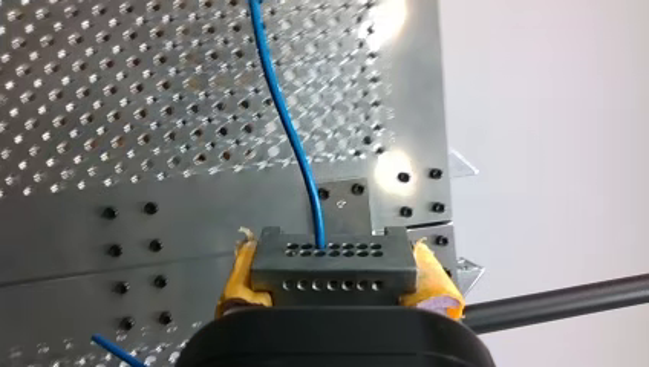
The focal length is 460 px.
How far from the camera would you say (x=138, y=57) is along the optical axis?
0.360 m

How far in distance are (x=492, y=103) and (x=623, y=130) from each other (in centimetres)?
14.1

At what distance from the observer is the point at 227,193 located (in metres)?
0.379

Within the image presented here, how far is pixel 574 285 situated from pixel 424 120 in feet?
0.792

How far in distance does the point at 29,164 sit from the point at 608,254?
1.748 feet

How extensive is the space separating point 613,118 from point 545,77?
82 mm

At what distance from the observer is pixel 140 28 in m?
0.359

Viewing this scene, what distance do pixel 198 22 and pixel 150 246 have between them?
18.3 cm

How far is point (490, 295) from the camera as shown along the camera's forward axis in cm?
45.6

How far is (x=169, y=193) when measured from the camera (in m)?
0.372

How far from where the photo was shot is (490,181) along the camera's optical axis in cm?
43.0

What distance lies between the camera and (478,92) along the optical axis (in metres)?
0.419

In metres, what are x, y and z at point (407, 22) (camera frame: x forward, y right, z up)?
(0.390, 0.069, 0.147)

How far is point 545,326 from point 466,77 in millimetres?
260

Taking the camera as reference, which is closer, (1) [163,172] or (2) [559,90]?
(1) [163,172]

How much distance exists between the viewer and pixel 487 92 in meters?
0.420

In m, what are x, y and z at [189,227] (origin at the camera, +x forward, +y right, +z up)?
(0.376, -0.112, -0.025)

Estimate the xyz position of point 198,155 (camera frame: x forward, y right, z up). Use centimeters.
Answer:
(37.3, -10.4, 3.3)

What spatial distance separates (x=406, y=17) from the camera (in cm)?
39.0

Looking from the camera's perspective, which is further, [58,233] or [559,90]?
[559,90]
